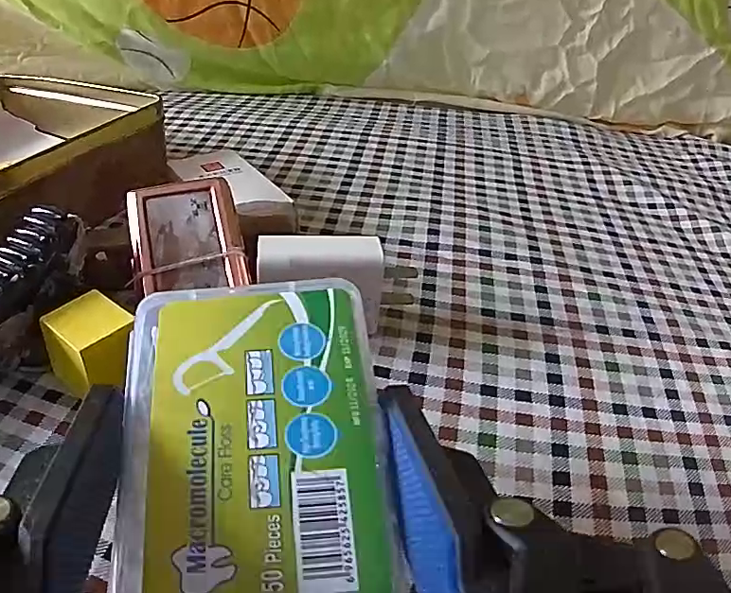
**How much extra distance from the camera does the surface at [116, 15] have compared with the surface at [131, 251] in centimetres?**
19.1

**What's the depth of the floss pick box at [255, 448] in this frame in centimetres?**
10.3

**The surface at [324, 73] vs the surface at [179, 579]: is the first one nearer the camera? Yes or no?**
No.

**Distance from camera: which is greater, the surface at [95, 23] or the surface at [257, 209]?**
surface at [95, 23]

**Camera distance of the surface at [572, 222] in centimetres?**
32.9

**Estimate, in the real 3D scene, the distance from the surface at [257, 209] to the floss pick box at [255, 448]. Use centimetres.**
17.4

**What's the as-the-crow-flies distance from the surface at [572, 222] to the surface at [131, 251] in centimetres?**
24.4

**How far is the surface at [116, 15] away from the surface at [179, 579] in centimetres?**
47.8

